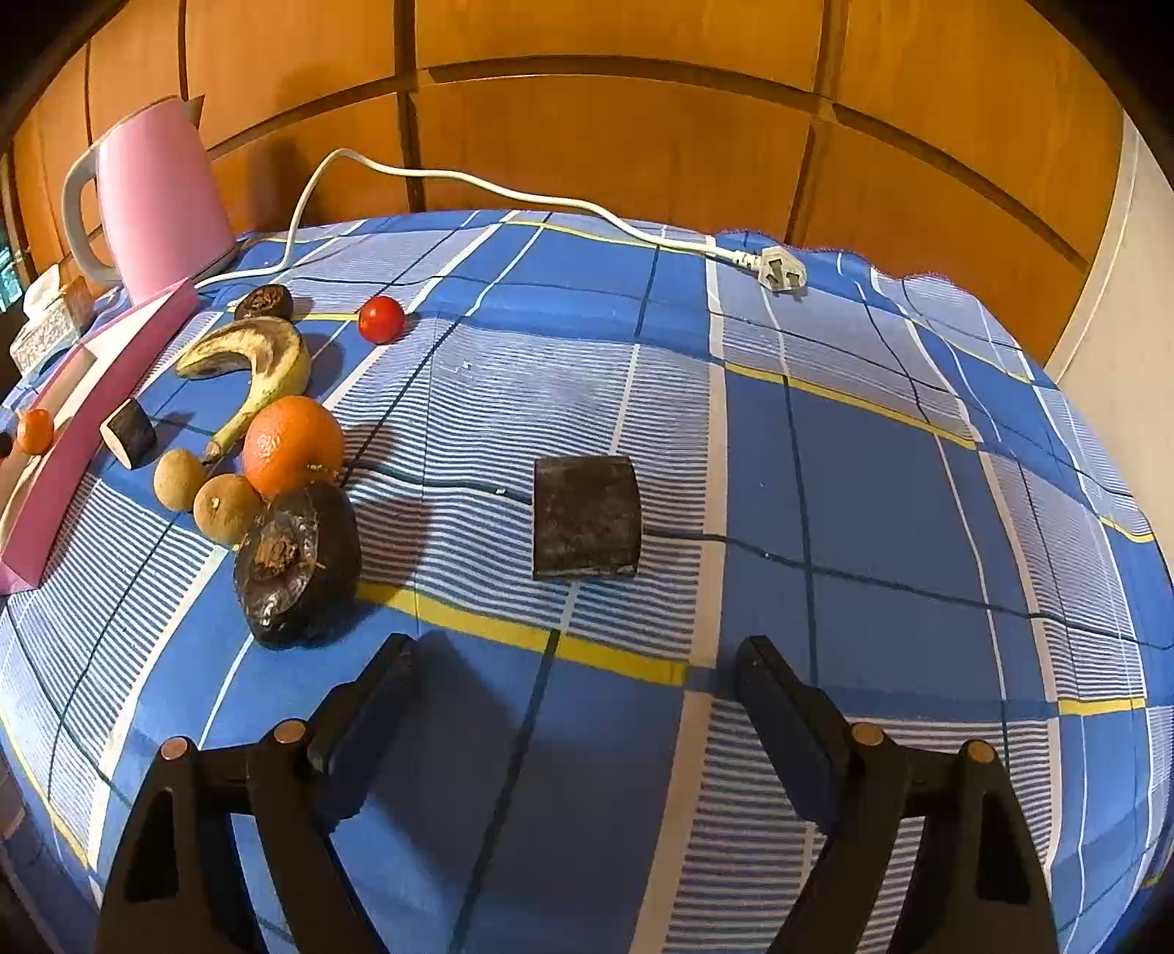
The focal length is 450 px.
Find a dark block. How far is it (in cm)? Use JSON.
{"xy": [585, 498], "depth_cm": 11.2}
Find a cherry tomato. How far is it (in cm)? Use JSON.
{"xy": [381, 319], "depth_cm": 20.0}
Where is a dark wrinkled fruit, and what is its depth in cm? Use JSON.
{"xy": [295, 574], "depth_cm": 10.1}
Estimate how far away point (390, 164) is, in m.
0.34
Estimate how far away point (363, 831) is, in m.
0.08
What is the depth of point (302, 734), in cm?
6.5
